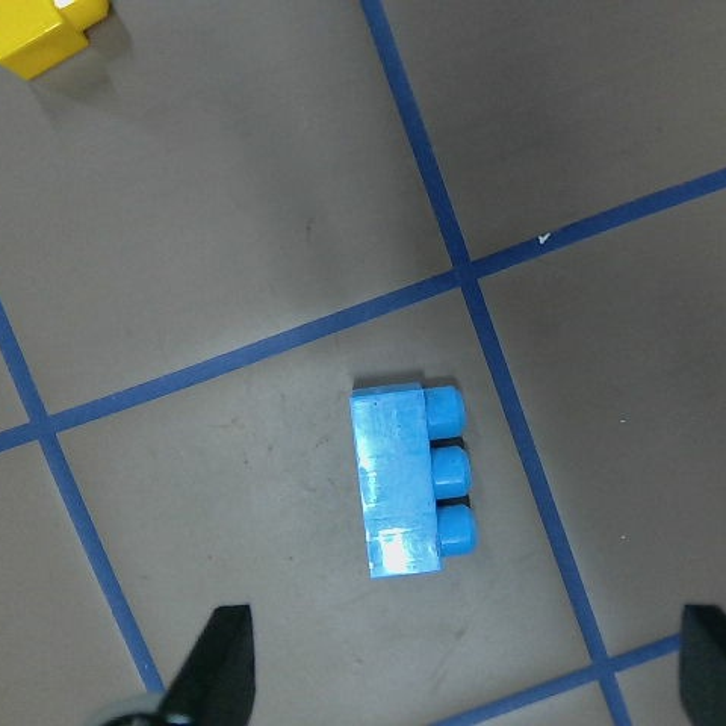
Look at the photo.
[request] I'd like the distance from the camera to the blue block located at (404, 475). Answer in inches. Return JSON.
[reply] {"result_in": 13.9}
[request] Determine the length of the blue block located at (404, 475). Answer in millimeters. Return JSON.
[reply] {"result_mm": 97}
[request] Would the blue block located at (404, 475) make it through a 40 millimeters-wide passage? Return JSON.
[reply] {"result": false}
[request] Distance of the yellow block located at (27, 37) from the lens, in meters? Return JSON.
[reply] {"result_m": 0.327}
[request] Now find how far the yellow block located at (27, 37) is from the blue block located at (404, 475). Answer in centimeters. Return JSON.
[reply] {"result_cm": 27.5}
